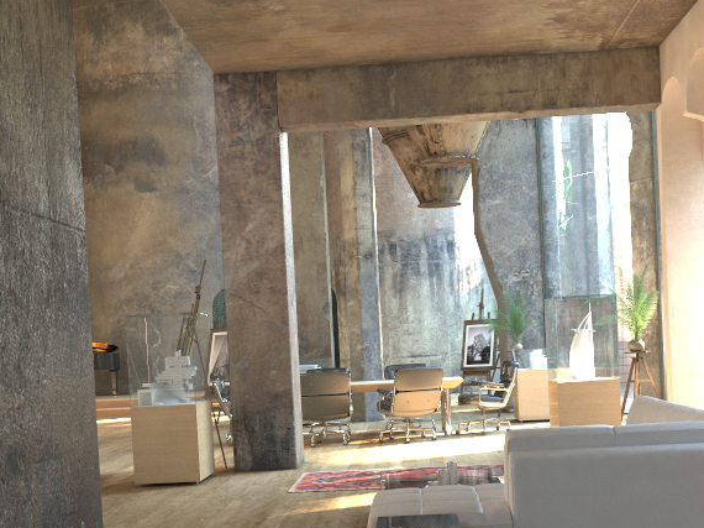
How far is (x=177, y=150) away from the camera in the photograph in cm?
2457

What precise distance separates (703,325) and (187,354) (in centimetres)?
4562

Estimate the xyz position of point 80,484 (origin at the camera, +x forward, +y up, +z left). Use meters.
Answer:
(3.71, -0.76, 0.94)

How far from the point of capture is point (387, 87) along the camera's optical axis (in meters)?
10.7

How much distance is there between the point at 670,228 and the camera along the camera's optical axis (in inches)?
412

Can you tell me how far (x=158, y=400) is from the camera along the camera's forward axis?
978 inches

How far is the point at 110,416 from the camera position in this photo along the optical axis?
70.8 ft

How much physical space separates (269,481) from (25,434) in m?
6.49

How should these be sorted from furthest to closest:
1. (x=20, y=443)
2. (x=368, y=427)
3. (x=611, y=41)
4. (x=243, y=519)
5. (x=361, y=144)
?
(x=361, y=144)
(x=368, y=427)
(x=611, y=41)
(x=243, y=519)
(x=20, y=443)

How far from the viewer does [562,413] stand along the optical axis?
10.3m

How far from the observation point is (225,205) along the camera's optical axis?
10.7m

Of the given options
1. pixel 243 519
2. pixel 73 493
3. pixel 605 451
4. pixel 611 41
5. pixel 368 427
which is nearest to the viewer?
pixel 73 493

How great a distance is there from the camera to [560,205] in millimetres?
55590

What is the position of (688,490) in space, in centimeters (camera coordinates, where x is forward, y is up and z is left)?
(500, -106, -158)

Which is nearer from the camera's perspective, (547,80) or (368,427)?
(547,80)

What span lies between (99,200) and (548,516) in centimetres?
2082

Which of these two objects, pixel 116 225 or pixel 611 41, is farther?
pixel 116 225

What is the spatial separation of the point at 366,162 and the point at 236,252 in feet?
21.6

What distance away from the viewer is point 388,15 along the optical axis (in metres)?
9.15

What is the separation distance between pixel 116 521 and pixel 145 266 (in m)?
16.9

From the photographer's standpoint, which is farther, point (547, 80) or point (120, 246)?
point (120, 246)

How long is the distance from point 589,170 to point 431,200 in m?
9.46

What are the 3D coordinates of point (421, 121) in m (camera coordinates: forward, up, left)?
(10.81, 1.37, -0.68)
